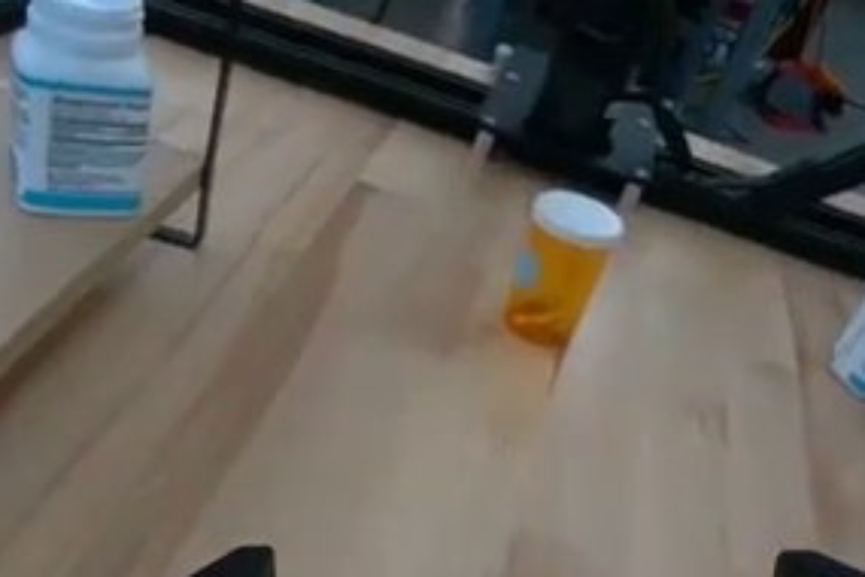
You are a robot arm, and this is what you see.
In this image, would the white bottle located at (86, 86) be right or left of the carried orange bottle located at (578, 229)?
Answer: Left.
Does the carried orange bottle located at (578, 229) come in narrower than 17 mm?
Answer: No.
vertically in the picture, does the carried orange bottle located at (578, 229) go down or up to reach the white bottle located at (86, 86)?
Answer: Up.
